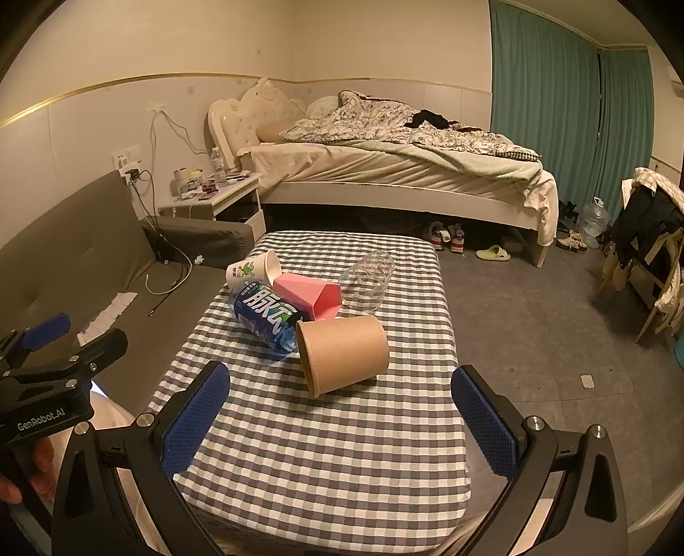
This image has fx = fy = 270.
Input: I'm trying to tell which is farther from the camera, the white printed paper cup @ (252, 269) or the bed @ (406, 169).
Output: the bed
Input: the surface at (224, 228) vs the brown paper cup @ (343, 353), which is further away
Output: the surface at (224, 228)
Input: How far into the scene is the blue-labelled plastic bottle @ (266, 315), counting from the camera? Measure in millimetres.
Output: 319mm
Input: Let me check the distance from the surface at (399, 225) to the surface at (334, 62). Measure in millimetres.
Output: 2055mm
Input: dist the bed @ (406, 169) to the white printed paper cup @ (252, 269)? Measure in millimetres.
Output: 1183mm
Input: Which is closer to the camera if you compare the pink cup @ (313, 295) and the surface at (484, 85)?
Output: the pink cup @ (313, 295)
